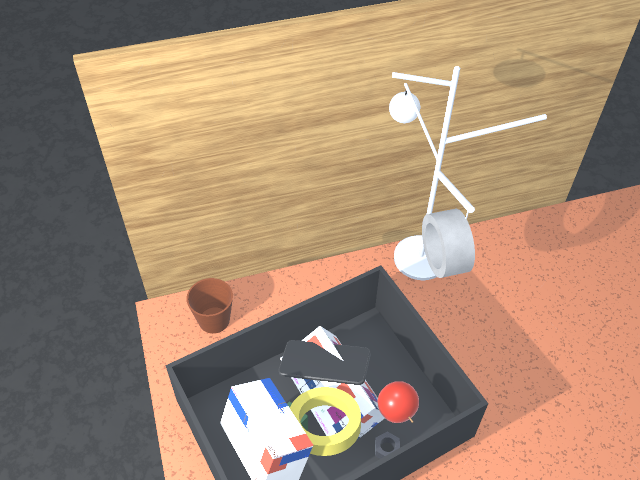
Q1. Is the box at pixel column 265, row 432 less than 1.4 feet out from the lens?
A1. no

Q2. camera to the ball at pixel column 403, row 108 distance pls
(Unit: feet) Just the number.
A2. 4.3

Q3. What's the depth to the cup at pixel column 209, row 303? (Unit: feet) Just the number.
A3. 4.3

Q4. Tell me the distance between the camera and the phone at pixel column 325, row 363. (Unit: feet) Just the number.
A4. 3.8

Q5. Give me the depth of pixel column 267, row 410. (Unit: feet) Just the number.
A5. 3.4

Q6. For pixel column 505, row 174 and pixel column 522, row 375, which is farther from the camera?
A6. pixel column 505, row 174

Q7. Pixel column 616, row 261 or pixel column 242, row 334, farther from camera?
A7. pixel column 616, row 261

